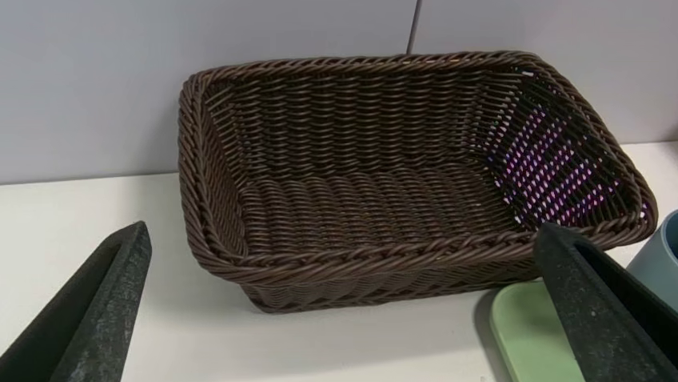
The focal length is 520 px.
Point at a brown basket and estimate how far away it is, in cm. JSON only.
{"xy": [396, 174], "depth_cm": 46.1}
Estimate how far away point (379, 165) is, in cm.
46.2
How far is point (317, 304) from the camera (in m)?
0.367
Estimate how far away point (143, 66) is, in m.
0.389
